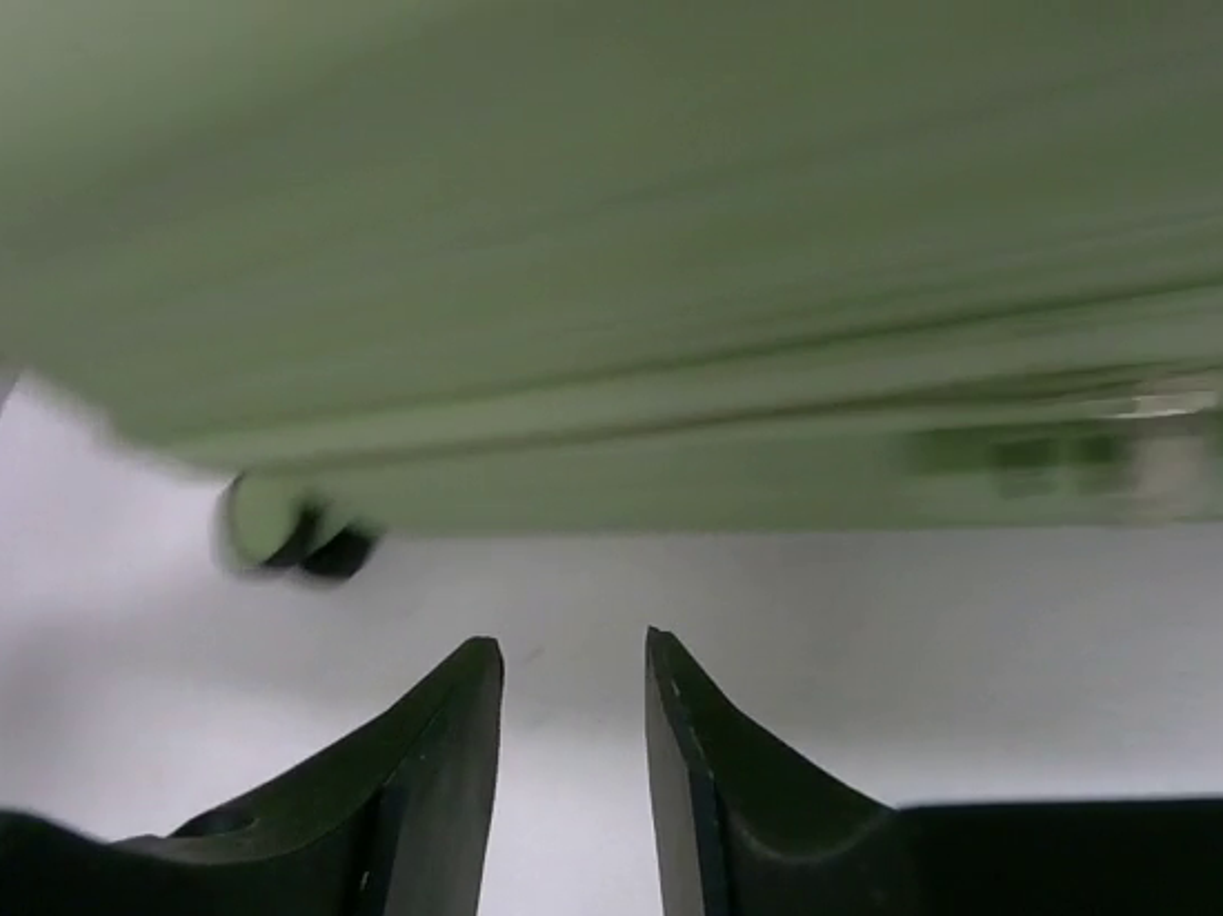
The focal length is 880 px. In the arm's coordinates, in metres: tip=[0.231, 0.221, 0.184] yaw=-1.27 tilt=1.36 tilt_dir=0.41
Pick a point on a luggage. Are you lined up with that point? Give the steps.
Luggage: at (428, 265)
Going straight down, the gripper lands at: (831, 800)
Error right in the picture ≈ -0.022 m
Error up in the picture ≈ 0.080 m
Picture right, in the arm's axes = (cos(yaw), sin(yaw)) = (cos(-1.27), sin(-1.27)) = (0.296, -0.955)
Picture up, in the arm's axes = (-sin(yaw), cos(yaw)) = (0.955, 0.296)
Move = error right · picture right + error up · picture up = -0.022 · (0.296, -0.955) + 0.080 · (0.955, 0.296) = (0.070, 0.045) m
New position = tip + move = (0.231, 0.221) + (0.070, 0.045) = (0.301, 0.266) m
Distance to move = √(0.070² + 0.045²) = 0.083 m
Lined up (within 0.02 m)? 0.083 ≥ 0.02, so no
